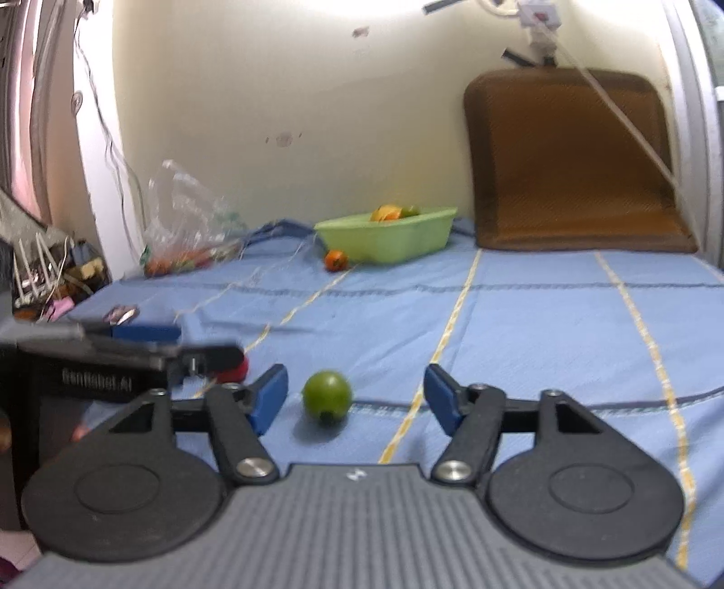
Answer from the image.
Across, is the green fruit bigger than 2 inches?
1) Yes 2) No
2) No
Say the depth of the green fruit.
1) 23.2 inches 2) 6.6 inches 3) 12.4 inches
2) 6.6 inches
